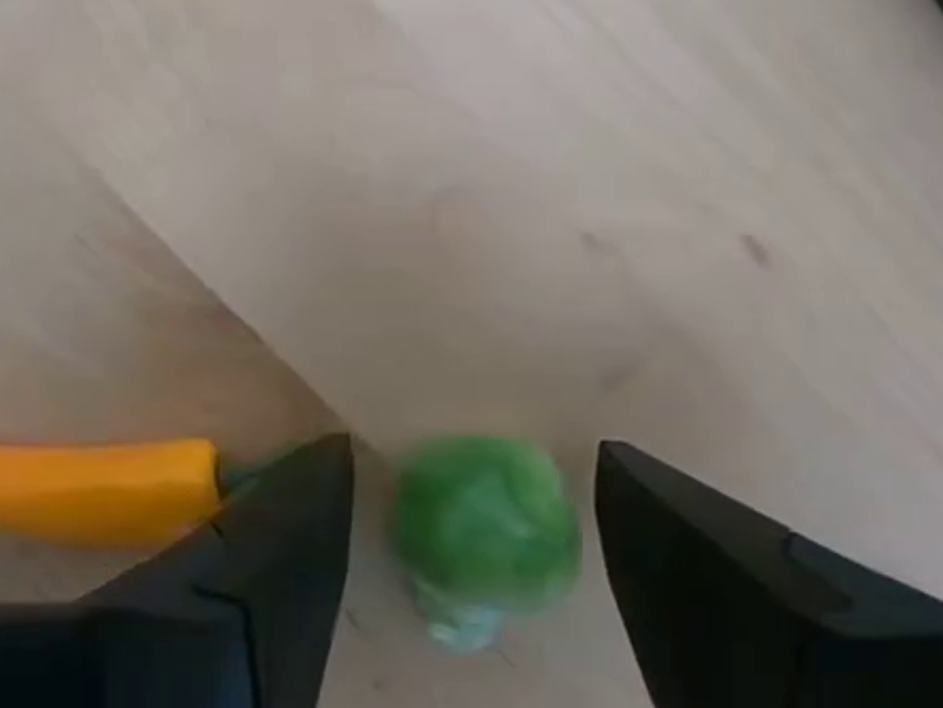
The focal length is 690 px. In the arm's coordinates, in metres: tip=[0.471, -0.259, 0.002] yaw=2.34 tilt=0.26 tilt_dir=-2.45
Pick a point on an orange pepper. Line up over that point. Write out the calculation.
Orange pepper: pixel (128, 492)
Going straight down, the gripper lands at: (484, 464)
Gap right in the picture ≈ -0.050 m
Gap up in the picture ≈ 0.000 m
Picture right, in the arm's axes = (cos(yaw), sin(yaw)) = (cos(2.34), sin(2.34)) = (-0.696, 0.718)
Picture up, in the arm's axes = (-sin(yaw), cos(yaw)) = (-0.718, -0.696)
Move = gap right × picture right + gap up × picture up = -0.050 × (-0.696, 0.718) + 0.000 × (-0.718, -0.696) = (0.035, -0.036) m
New position = tip + move = (0.471, -0.259) + (0.035, -0.036) = (0.506, -0.295) m
Distance to move = √(0.035² + (-0.036)²) = 0.050 m
Lined up before moving (within 0.02 m)? 0.050 ≥ 0.02, so no
